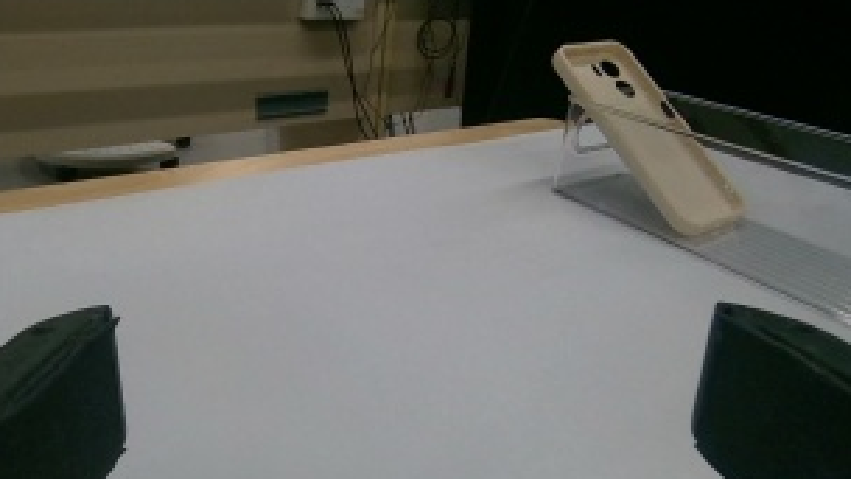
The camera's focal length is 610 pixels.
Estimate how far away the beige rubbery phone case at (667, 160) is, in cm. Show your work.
Real size ≈ 17.0 cm
Opposite edges: (582, 45), (719, 229)
Size in the image = √((719 - 582)² + (229 - 45)²) = 229 px
Depth = focal length × real size / size in the image = 610 × 17.0 / 229 = 45.3 cm
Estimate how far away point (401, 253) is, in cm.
36.6
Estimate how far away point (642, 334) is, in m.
0.30
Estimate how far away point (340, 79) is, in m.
1.64
